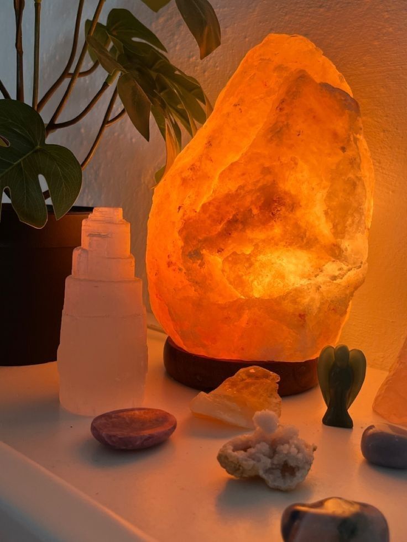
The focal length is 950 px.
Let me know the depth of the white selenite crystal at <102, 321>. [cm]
57.9 cm

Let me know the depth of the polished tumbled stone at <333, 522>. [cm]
43.3 cm

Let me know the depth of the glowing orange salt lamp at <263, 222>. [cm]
59.7 cm

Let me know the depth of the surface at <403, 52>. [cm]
67.2 cm

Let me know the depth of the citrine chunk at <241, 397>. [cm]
57.1 cm

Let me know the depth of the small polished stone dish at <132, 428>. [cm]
53.2 cm

